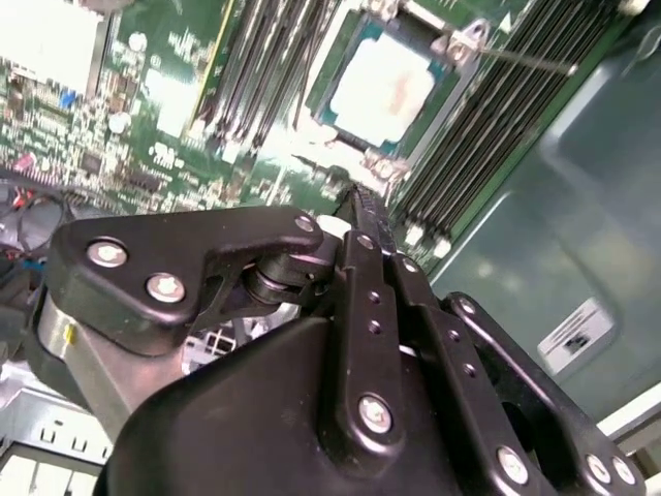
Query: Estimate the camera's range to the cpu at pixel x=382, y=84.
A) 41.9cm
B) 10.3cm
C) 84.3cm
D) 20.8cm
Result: D) 20.8cm
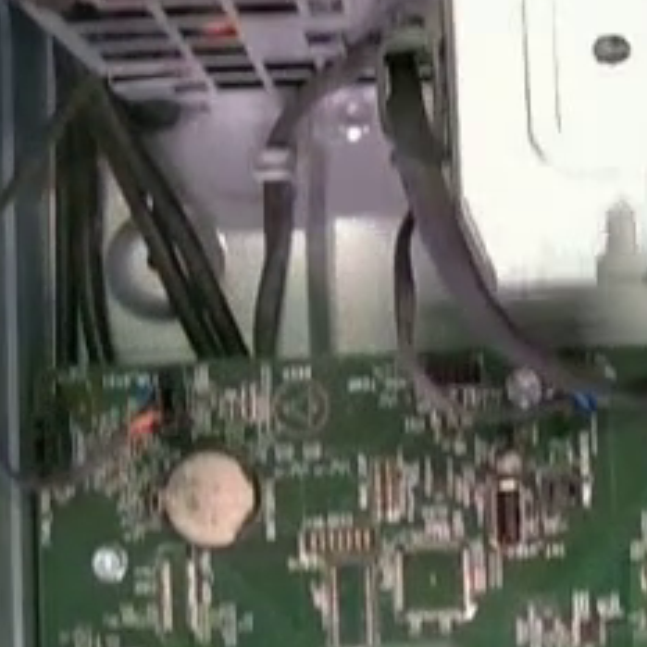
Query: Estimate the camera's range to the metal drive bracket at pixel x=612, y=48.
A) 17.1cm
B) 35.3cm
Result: A) 17.1cm
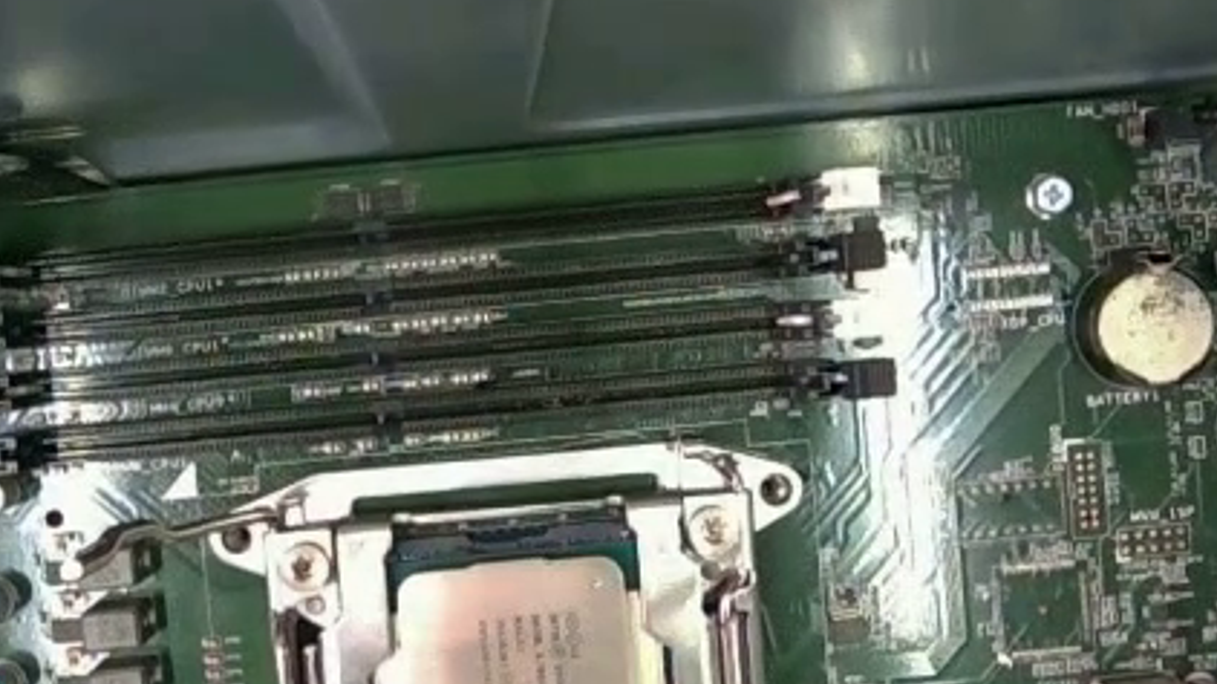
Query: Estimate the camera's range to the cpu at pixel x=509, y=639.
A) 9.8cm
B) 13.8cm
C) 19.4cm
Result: C) 19.4cm
